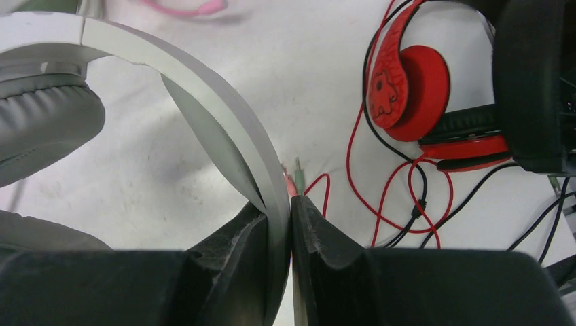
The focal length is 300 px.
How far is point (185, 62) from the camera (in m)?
0.102
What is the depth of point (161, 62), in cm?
9.9
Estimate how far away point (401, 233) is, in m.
0.318
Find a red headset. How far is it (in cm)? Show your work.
Pixel: (458, 137)
Edge pixels: (384, 38), (472, 170)
Size in the image = √((472 − 384)² + (170 − 38)²) = 159 px
Physical size ≈ 14.1 cm
Depth = focal length × physical size / size in the image = 300 × 14.1 / 159 = 26.6 cm
